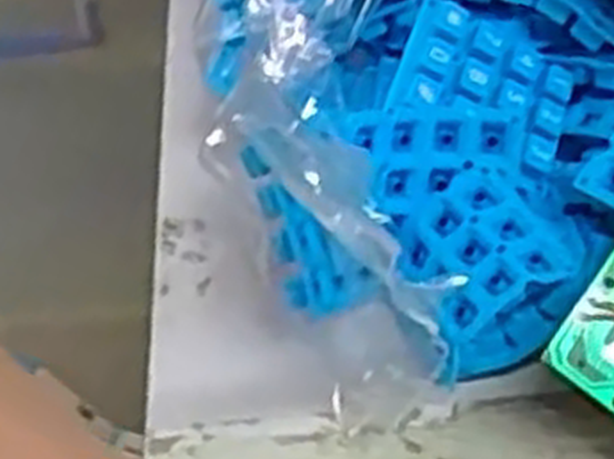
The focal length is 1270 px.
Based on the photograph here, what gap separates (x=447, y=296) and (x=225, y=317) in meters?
0.083

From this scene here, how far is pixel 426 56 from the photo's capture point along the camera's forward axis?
0.396 meters

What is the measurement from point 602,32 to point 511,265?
9.7 cm

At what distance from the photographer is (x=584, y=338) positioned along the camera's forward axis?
0.334 m

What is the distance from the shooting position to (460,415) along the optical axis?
36.9cm

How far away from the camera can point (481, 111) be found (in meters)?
0.384

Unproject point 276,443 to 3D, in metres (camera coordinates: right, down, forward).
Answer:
(-0.008, 0.061, 0.367)

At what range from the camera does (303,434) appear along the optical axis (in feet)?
1.212

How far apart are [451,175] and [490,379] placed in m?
0.062

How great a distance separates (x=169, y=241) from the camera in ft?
1.394

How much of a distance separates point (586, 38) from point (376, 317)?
0.117m

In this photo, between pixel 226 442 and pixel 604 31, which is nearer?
pixel 226 442

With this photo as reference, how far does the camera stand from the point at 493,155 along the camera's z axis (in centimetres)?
38.6

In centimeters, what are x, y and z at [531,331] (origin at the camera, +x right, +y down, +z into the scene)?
(6.6, 3.0, 37.1)

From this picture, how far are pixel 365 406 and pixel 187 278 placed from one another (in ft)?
0.270

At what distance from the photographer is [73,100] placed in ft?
3.870

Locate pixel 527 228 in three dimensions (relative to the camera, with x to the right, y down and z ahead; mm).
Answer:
(64, 0, 367)

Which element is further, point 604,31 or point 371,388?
point 604,31

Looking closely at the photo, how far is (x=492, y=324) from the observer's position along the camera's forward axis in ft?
1.197

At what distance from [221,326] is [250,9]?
0.109 m
